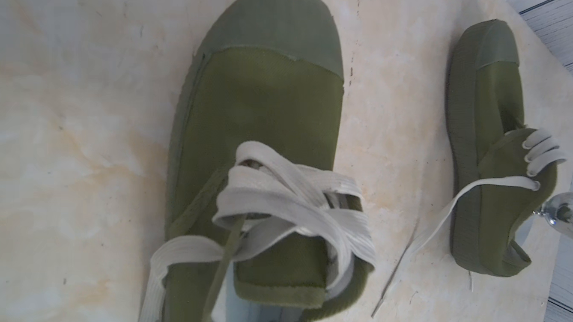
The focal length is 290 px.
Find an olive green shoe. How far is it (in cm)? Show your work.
Pixel: (499, 149)
Opposite edges: (501, 20), (510, 276)
Apparent size = √((510 − 501)² + (276 − 20)²) = 256 px
Real size ≈ 25.3 cm
Distance from the camera = focal length × real size ÷ apparent size = 290 × 25.3 ÷ 256 = 28.7 cm
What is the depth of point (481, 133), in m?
0.28
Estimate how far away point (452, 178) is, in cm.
33.6
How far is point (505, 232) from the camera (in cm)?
28.5
